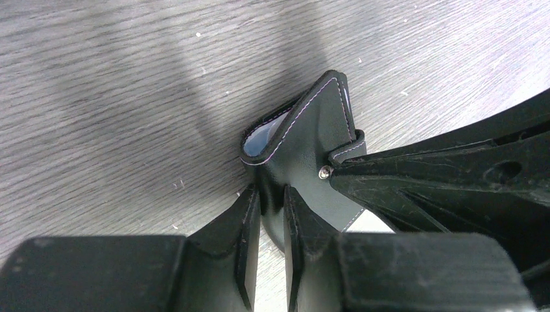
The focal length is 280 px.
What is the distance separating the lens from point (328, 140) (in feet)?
0.479

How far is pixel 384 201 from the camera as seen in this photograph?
13.0 cm

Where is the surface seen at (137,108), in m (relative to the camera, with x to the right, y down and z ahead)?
(-0.051, -0.018, 0.104)

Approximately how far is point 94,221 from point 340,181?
111mm

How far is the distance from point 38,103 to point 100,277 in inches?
3.29

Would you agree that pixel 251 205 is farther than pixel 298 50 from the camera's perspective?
No

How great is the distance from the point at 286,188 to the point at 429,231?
0.215ft

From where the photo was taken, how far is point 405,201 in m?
0.122

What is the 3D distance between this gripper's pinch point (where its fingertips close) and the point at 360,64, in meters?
0.093

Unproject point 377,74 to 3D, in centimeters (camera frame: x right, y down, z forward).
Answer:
(6.6, -5.3, 17.9)

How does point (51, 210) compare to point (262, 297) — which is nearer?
point (51, 210)

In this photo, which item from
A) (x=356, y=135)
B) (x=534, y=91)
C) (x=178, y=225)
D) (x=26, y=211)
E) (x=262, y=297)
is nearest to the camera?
(x=26, y=211)

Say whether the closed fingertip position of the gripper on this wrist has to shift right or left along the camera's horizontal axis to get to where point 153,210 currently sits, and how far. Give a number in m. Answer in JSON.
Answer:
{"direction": "left", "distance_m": 0.050}

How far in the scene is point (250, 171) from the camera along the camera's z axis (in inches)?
4.92

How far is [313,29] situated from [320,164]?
6.8 centimetres

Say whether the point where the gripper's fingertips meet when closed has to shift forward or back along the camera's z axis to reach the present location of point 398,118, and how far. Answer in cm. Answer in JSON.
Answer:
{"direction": "forward", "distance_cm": 6.4}

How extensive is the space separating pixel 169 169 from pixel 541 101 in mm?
137

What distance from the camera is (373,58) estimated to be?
0.561 ft

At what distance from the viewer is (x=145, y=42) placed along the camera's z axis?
98 millimetres

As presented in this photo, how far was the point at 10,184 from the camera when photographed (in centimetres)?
9.0

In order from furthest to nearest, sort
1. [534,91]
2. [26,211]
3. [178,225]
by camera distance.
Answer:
[534,91] → [178,225] → [26,211]

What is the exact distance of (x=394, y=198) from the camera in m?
0.125

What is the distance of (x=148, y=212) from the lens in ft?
0.398

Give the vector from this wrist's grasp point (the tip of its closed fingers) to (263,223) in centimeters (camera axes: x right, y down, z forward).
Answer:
(-0.3, 1.8, 0.3)

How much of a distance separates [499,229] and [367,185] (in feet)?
0.166

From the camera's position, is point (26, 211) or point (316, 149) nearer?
point (26, 211)

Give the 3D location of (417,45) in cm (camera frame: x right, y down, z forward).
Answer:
(9.9, -7.7, 19.3)
